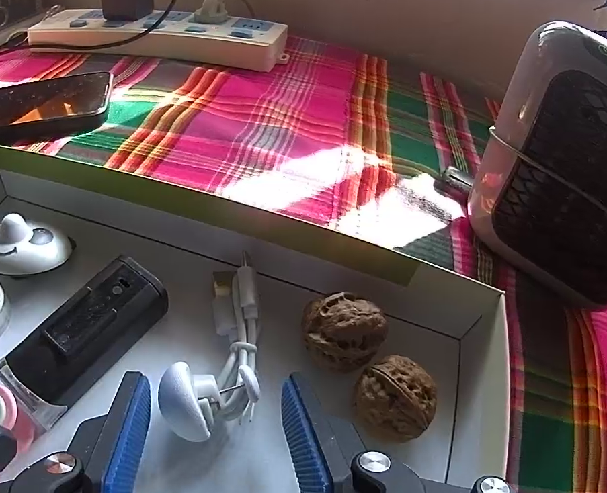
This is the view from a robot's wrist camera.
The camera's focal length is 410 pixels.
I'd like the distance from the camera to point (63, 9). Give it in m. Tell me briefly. Depth: 0.452m.
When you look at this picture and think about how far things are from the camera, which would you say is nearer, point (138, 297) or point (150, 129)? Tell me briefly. It looks like point (138, 297) is nearer.
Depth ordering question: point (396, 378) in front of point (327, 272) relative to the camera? yes
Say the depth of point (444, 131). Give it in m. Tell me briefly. I'd estimate 0.310m.
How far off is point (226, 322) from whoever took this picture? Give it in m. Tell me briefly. 0.148m or so.
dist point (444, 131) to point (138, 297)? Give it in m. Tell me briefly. Close to 0.270m.
